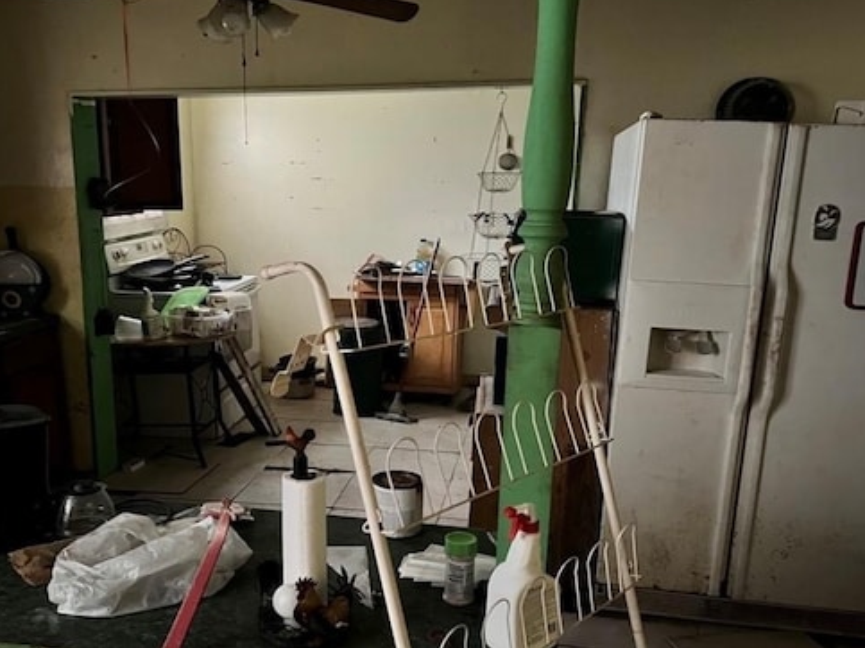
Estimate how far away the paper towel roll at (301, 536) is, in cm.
139.7
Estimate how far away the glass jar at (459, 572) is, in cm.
150.7
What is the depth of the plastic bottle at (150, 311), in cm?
409.4
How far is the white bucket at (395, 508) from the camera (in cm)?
172.8
